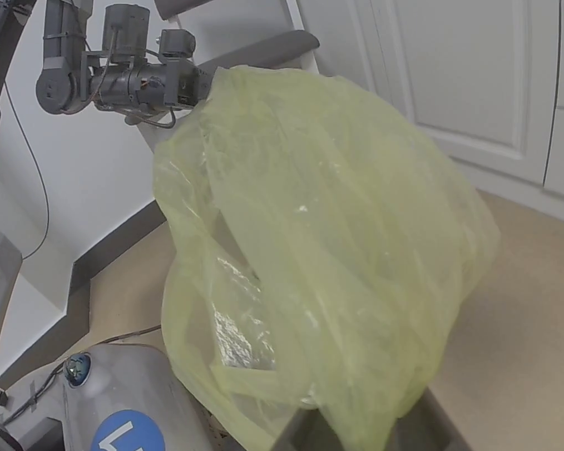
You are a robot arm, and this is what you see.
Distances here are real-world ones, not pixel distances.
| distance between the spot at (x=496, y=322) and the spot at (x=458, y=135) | 410 millimeters |
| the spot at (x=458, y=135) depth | 537 millimeters |
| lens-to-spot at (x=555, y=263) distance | 379 millimeters |
